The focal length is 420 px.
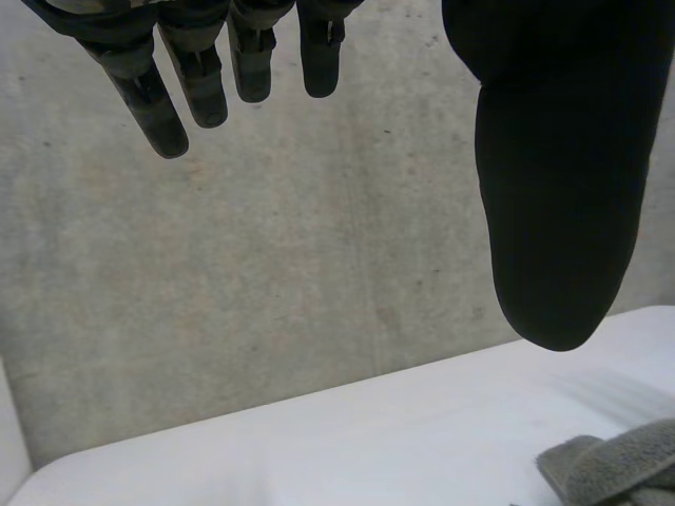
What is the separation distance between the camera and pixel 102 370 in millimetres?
643

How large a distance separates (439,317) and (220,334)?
1.281 feet

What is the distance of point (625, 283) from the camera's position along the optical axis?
863mm

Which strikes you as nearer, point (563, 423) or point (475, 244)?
point (563, 423)

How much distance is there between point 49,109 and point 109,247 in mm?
213

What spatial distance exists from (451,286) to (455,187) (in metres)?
0.182

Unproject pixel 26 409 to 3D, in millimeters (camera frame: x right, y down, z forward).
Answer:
(-473, 233, 622)

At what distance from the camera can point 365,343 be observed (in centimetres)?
73.9

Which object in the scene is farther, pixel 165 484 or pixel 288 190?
pixel 288 190

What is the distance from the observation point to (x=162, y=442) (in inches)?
24.90

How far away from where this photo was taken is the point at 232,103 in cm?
64.5

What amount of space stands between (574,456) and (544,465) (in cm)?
3.2

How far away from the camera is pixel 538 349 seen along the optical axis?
2.468 ft

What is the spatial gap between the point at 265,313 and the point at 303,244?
5.22 inches

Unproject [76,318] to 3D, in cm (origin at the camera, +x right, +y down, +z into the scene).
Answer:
(-40.0, 9.5, 62.7)

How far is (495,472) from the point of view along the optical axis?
0.451m

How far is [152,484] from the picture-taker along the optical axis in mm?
527

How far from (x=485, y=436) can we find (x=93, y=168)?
26.11 inches

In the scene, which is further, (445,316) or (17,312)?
(445,316)

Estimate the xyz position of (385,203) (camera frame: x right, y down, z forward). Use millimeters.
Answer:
(82, -92, 722)

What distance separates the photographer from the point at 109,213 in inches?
24.50
